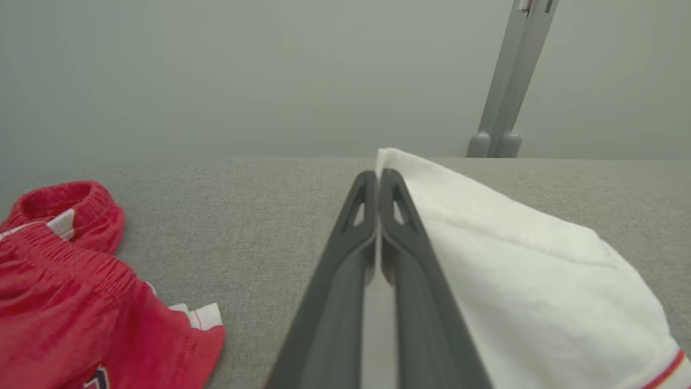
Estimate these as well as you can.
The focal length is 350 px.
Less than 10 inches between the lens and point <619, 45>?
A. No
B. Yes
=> A
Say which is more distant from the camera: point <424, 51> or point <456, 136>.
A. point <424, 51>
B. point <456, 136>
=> B
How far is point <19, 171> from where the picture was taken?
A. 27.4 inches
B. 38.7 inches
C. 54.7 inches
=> A
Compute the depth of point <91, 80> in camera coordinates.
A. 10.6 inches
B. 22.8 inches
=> B
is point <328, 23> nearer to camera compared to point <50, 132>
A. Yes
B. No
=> A
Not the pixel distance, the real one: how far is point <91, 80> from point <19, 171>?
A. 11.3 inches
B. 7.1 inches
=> A
